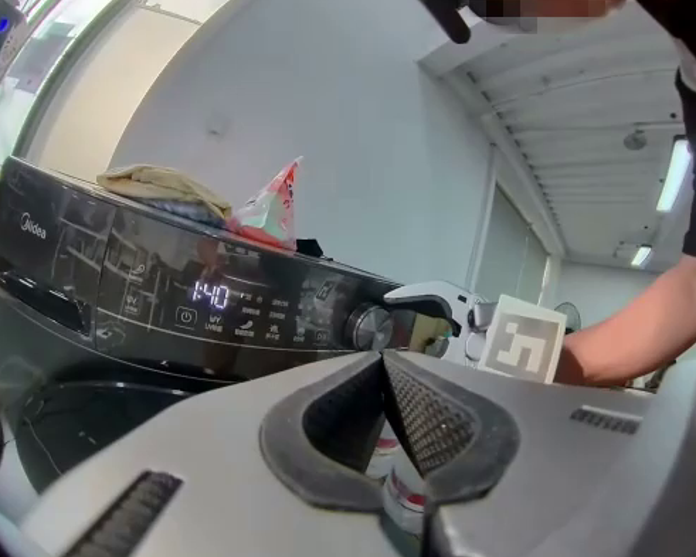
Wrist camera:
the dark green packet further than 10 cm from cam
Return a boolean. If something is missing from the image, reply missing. missing
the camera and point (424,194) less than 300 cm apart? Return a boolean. true
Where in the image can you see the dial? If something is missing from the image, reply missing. (367,329)
